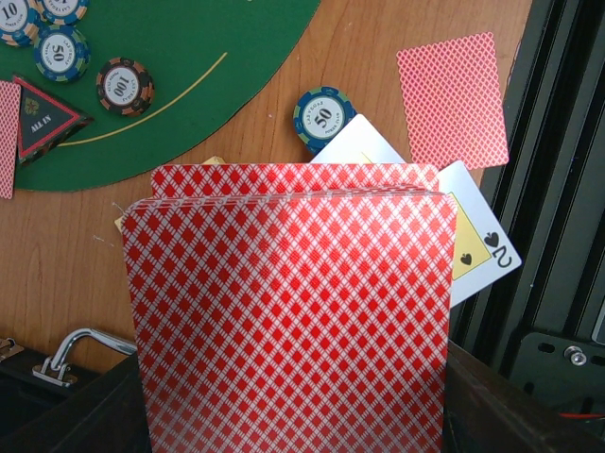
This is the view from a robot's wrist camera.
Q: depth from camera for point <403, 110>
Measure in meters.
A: 0.254 m.
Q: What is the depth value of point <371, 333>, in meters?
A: 0.075 m.
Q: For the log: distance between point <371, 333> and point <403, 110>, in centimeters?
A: 21.4 cm.
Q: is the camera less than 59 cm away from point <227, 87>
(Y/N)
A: Y.
